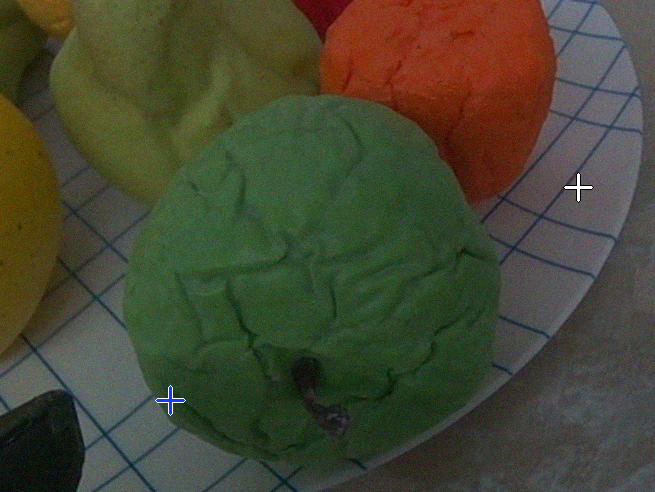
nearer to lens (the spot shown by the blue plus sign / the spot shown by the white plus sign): spot shown by the blue plus sign
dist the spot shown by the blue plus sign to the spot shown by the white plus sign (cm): 11.6
